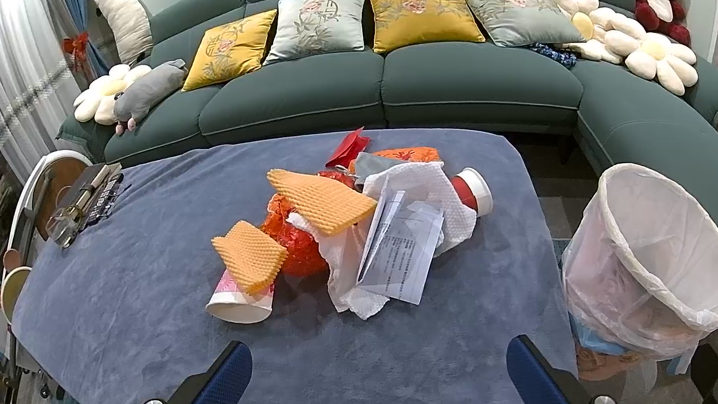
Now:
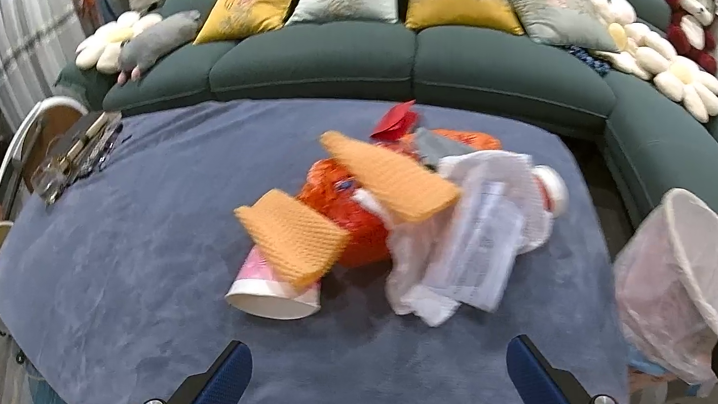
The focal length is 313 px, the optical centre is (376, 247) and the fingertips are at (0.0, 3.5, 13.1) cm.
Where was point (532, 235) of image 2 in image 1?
[453, 232]
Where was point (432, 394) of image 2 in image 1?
[368, 377]
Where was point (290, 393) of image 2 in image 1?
[255, 381]
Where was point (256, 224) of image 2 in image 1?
[226, 250]
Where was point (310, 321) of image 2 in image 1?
[270, 323]
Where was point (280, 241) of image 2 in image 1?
[242, 261]
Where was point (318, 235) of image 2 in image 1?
[266, 253]
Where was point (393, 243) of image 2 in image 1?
[325, 253]
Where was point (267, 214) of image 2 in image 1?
[235, 241]
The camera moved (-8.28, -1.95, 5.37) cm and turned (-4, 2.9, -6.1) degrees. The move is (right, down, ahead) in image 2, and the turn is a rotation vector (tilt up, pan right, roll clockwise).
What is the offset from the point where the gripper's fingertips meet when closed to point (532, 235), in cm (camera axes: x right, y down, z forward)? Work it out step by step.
Same point in image 1: (453, 232)
Lens distortion: too large to triangulate
Depth: about 28.3 cm
Right of the camera: about 15.5 cm
Down from the camera: about -1.2 cm
From the fingertips = (right, down, depth) - fingertips = (15.5, -1.2, 28.3) - (0.0, 3.5, 13.1) = (15.5, -4.7, 15.2) cm
Between the fingers? no
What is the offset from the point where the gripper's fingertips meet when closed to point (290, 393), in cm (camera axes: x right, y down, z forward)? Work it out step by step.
Same point in image 1: (255, 381)
Lens distortion: too large to triangulate
Depth: about 24.1 cm
Right of the camera: about -7.4 cm
Down from the camera: about 12.6 cm
From the fingertips = (right, down, depth) - fingertips = (-7.4, 12.6, 24.1) - (0.0, 3.5, 13.1) = (-7.4, 9.1, 11.0) cm
Between the fingers? no
